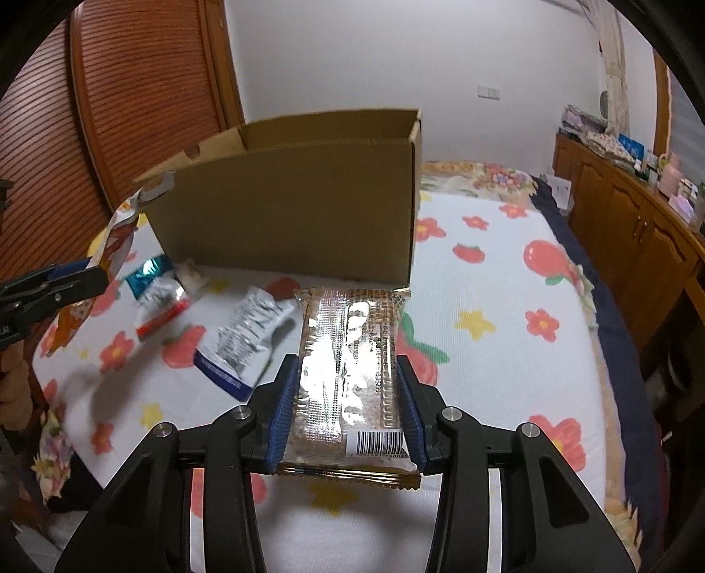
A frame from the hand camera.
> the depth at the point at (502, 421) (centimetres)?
13.4 cm
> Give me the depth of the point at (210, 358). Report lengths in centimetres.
18.5 cm
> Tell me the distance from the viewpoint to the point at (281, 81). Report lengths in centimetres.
162.2 cm
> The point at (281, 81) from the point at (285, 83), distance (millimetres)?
45 mm
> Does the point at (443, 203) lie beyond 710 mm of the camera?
No
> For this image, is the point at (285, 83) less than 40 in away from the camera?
No
